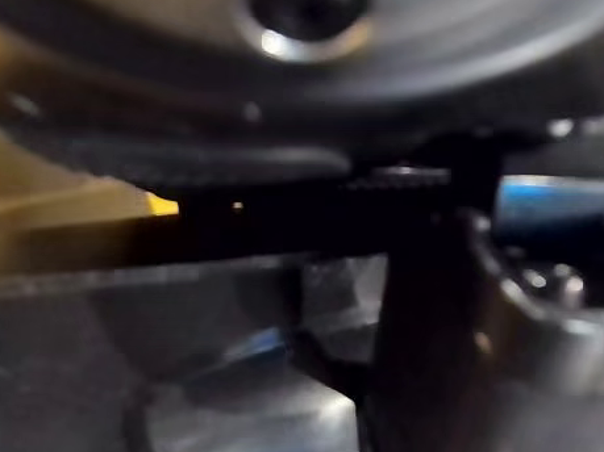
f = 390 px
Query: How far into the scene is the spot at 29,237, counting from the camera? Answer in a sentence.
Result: The distance from the camera to the spot at 29,237 is 6.7 centimetres.
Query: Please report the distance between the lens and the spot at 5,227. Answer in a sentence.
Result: The spot at 5,227 sits 9.5 centimetres from the camera.
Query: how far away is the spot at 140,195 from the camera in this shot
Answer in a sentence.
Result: The camera sees the spot at 140,195 at a depth of 12.5 centimetres.
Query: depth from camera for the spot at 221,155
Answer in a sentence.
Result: The depth of the spot at 221,155 is 6.3 centimetres.
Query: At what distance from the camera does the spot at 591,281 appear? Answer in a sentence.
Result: The camera is separated from the spot at 591,281 by 5.4 centimetres.
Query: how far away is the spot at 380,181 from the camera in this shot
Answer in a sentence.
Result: In camera coordinates, the spot at 380,181 has a depth of 7.3 centimetres.
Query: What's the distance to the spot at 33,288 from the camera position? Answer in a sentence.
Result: The camera is separated from the spot at 33,288 by 6.6 centimetres.
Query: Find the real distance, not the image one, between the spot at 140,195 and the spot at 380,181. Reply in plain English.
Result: Straight-line distance, the spot at 140,195 to the spot at 380,181: 8.3 centimetres.
